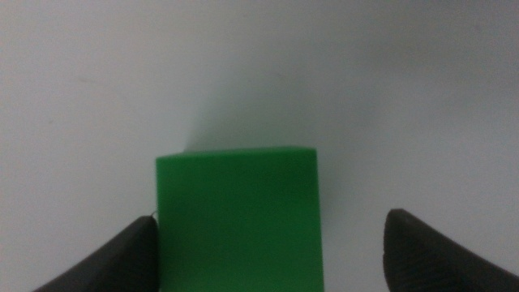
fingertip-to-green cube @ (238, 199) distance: 2 cm
